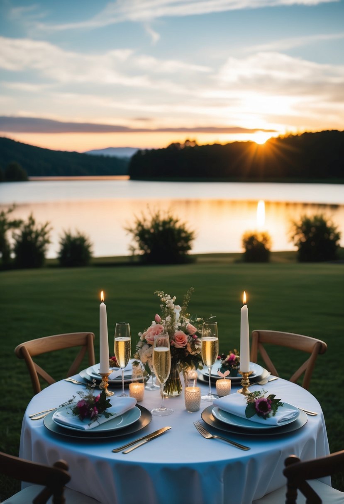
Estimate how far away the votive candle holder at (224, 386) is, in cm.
268.8
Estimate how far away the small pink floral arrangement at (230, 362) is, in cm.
288.5
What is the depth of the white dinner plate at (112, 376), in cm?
296.3
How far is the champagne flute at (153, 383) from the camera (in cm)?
287.1
